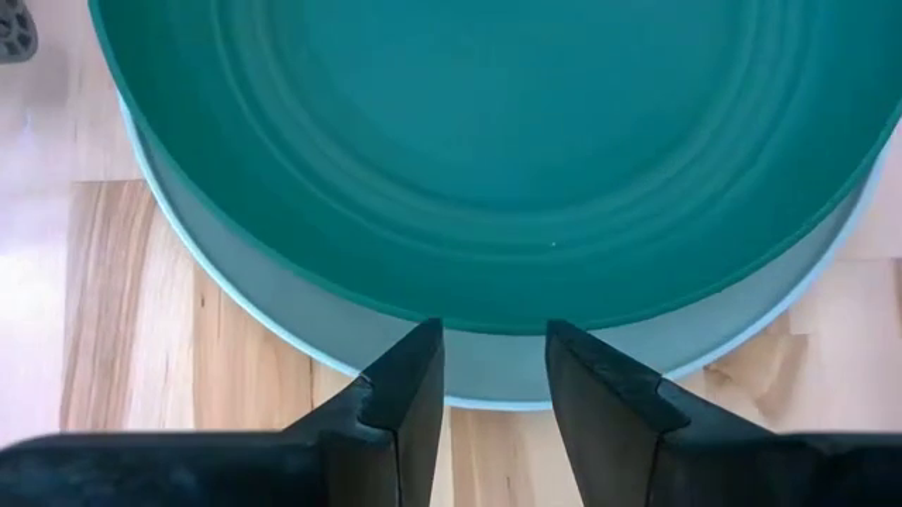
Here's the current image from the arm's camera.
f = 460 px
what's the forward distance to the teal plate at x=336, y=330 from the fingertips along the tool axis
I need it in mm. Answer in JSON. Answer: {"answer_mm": 35}
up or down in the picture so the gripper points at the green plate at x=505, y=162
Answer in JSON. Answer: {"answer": "up"}
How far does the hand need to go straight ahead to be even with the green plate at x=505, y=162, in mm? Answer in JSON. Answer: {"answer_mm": 68}
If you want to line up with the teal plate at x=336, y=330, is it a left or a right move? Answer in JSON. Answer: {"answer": "left"}
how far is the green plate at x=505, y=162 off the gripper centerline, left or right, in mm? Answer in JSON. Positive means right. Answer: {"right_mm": 7}
